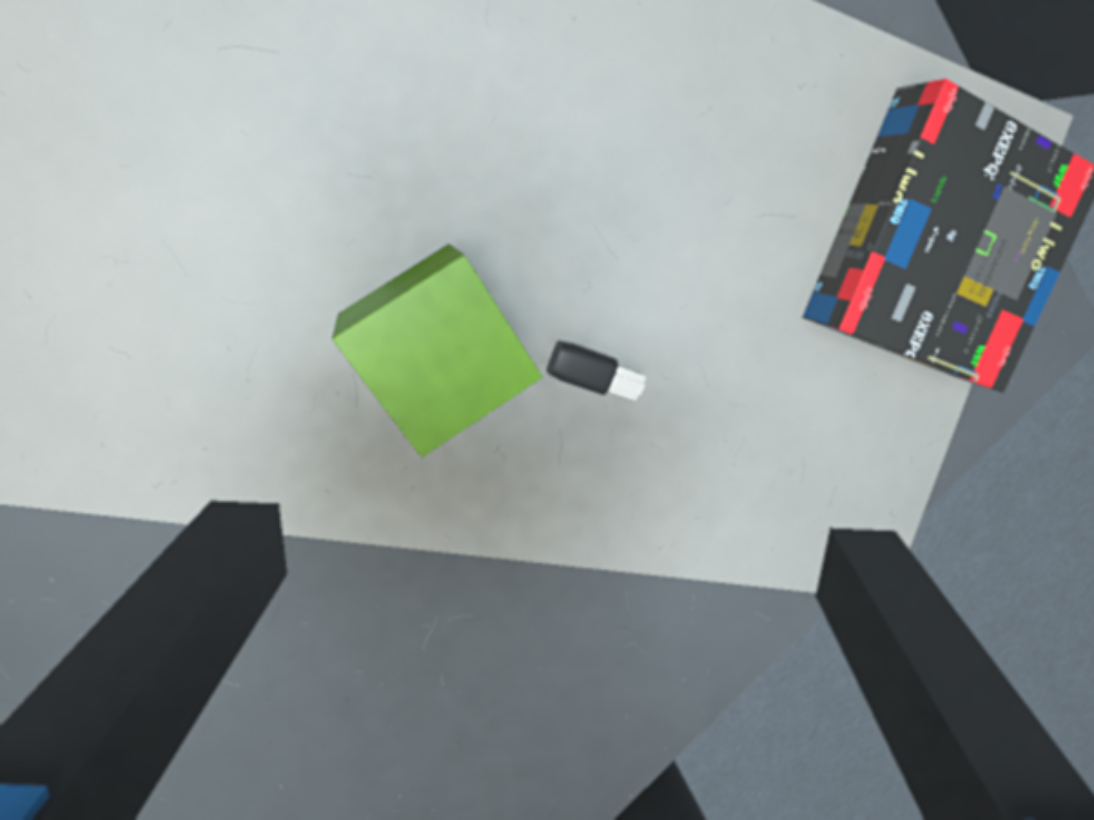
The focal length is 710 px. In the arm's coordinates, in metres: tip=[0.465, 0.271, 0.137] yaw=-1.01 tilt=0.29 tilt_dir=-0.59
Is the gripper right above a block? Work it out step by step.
Block: at (434, 349)
Spot straight below the gripper: (465, 375)
Error right in the image ≈ -0.010 m
Error up in the image ≈ 0.010 m
Image right, in the arm's axes = (cos(yaw), sin(yaw)) = (cos(-1.01), sin(-1.01)) = (0.532, -0.847)
Image up, in the arm's axes = (-sin(yaw), cos(yaw)) = (0.847, 0.532)
Move = error right × image right + error up × image up = -0.010 × (0.532, -0.847) + 0.010 × (0.847, 0.532) = (0.003, 0.014) m
Goal = tip + move = (0.465, 0.271) + (0.003, 0.014) = (0.468, 0.285) m
Length of the move = √(0.003² + 0.014²) = 0.014 m
Lined up (within 0.02 m)? 0.014 < 0.02, so yes
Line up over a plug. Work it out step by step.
Plug: at (594, 370)
Spot straight below the gripper: (465, 375)
Error right in the image ≈ 0.060 m
Error up in the image ≈ -0.008 m
Image right, in the arm's axes = (cos(yaw), sin(yaw)) = (cos(-1.01), sin(-1.01)) = (0.532, -0.847)
Image up, in the arm's axes = (-sin(yaw), cos(yaw)) = (0.847, 0.532)
Move = error right × image right + error up × image up = 0.060 × (0.532, -0.847) + (-0.008) × (0.847, 0.532) = (0.025, -0.055) m
Goal = tip + move = (0.465, 0.271) + (0.025, -0.055) = (0.490, 0.216) m
Length of the move = √(0.025² + (-0.055)²) = 0.060 m
Lined up already (within 0.02 m)? 0.060 ≥ 0.02, so no
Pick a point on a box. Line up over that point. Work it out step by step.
Box: at (953, 234)
Spot straight below the gripper: (465, 375)
Error right in the image ≈ 0.216 m
Error up in the image ≈ 0.057 m
Image right, in the arm's axes = (cos(yaw), sin(yaw)) = (cos(-1.01), sin(-1.01)) = (0.532, -0.847)
Image up, in the arm's axes = (-sin(yaw), cos(yaw)) = (0.847, 0.532)
Move = error right × image right + error up × image up = 0.216 × (0.532, -0.847) + 0.057 × (0.847, 0.532) = (0.163, -0.153) m
Goal = tip + move = (0.465, 0.271) + (0.163, -0.153) = (0.628, 0.118) m
Length of the move = √(0.163² + (-0.153)²) = 0.224 m
Lined up already (within 0.02 m)? 0.224 ≥ 0.02, so no
